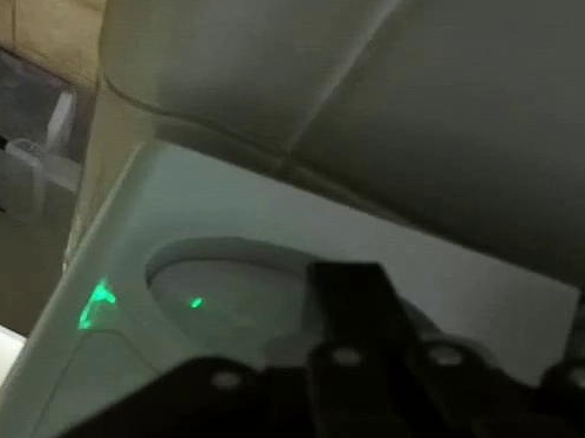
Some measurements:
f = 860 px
I'm trying to figure out if the round recessed button at (229, 303) or the spot at pixel (46, 206) is closer to the camera. Which? Format: JSON
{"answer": "round recessed button at (229, 303)"}
What depth would a depth sensor at the camera report for the control strip at (99, 378) (centimetres)? Format: JSON
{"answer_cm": 15.7}
What distance separates the spot at pixel (525, 378) from the camera (centimetres)? Format: JSON
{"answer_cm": 17.2}
